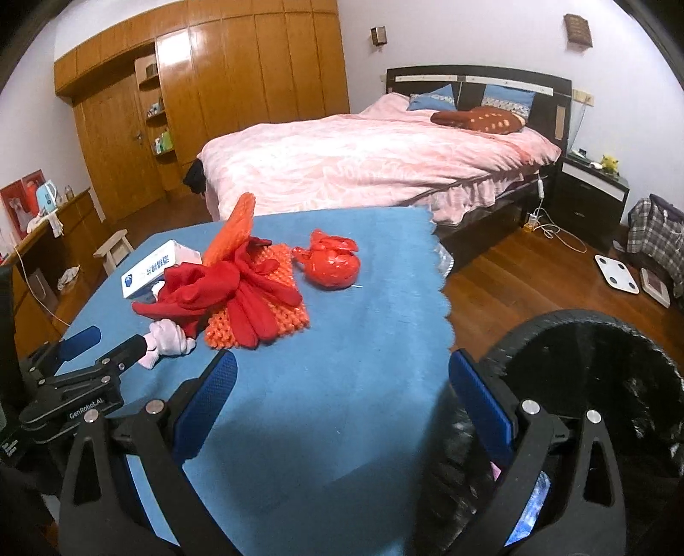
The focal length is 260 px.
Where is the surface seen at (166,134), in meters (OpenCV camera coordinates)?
(-1.968, -1.629, 2.100)

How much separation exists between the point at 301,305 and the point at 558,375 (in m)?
0.275

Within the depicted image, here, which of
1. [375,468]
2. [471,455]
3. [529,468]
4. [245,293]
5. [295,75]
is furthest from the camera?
[295,75]

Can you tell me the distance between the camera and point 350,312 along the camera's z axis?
0.249 m

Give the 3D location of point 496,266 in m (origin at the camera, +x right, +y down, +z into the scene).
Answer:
(0.687, -0.063, 1.028)

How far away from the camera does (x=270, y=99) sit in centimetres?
244.5

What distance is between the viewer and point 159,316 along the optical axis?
0.204 meters

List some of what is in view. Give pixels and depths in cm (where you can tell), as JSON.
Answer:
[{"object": "black bin", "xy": [599, 385]}, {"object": "pink bed", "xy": [364, 158], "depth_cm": 66.5}, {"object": "white scale", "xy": [617, 273]}]

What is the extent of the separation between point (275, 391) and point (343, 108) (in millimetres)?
3653

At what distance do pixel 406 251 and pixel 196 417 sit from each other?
0.296 meters

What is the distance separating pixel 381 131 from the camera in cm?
103.1

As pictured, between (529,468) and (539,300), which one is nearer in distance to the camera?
(529,468)

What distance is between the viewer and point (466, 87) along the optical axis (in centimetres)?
153.4

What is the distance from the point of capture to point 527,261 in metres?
1.033

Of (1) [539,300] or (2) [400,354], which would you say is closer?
(2) [400,354]

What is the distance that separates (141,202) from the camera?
2559mm

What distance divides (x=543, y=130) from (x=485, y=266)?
1230 millimetres

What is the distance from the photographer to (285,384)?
7.72 inches
